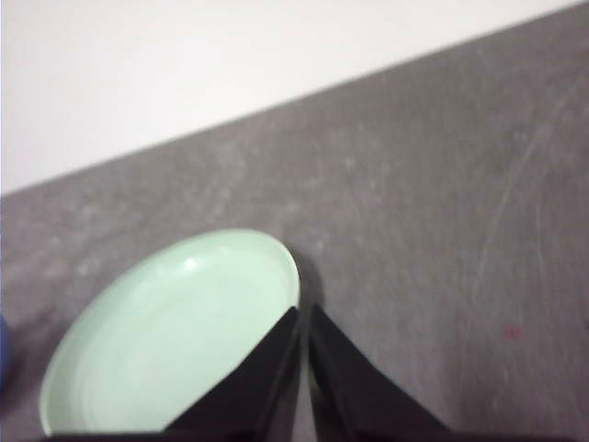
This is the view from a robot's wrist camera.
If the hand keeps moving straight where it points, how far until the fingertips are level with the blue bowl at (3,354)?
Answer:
Roughly 6.8in ahead of the tips.
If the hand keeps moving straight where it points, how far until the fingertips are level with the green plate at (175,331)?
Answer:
Roughly 6.8in ahead of the tips.
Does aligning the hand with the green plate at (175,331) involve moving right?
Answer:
no
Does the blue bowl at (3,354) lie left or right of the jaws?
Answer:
Easy: left.
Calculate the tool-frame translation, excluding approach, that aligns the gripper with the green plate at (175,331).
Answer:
Shift 4.0in to the left and 5.1in down.
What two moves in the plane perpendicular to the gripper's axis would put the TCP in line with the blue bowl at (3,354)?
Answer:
Move the gripper 9.7in to the left and 6.1in down.
